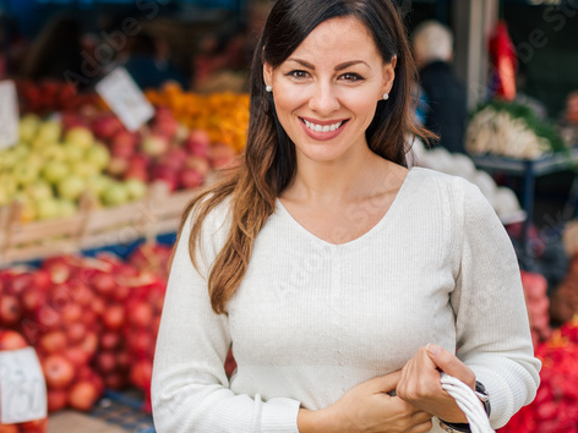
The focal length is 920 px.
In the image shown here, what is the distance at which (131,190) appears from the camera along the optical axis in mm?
4754

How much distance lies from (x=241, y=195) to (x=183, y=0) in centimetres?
817

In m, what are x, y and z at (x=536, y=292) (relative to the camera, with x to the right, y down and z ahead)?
(1.38, 0.43, 5.29)

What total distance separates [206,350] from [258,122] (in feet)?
1.49

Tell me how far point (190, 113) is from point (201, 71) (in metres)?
2.37

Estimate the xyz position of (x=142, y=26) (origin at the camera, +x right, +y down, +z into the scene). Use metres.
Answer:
(-1.45, -1.88, 9.12)

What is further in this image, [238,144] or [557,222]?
[557,222]

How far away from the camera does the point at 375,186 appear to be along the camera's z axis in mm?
1765

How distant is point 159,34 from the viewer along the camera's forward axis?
9486 millimetres

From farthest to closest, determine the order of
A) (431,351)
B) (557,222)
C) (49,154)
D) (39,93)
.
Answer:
(557,222), (39,93), (49,154), (431,351)

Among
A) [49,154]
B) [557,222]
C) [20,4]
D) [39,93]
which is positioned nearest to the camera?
[49,154]

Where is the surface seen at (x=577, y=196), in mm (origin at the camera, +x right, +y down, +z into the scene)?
(2411, -161, 8032)

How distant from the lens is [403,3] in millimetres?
6097

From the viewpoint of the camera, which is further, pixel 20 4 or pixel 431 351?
pixel 20 4

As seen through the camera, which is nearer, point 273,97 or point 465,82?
point 273,97

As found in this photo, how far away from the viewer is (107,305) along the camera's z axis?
367cm

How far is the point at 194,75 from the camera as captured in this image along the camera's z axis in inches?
347

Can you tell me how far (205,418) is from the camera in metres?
1.66

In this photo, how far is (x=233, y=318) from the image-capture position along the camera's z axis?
1.71 m

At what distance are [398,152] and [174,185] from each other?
10.5 ft

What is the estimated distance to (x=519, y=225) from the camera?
6267 mm

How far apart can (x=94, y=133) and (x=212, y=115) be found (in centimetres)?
96

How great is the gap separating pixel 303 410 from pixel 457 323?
345 mm
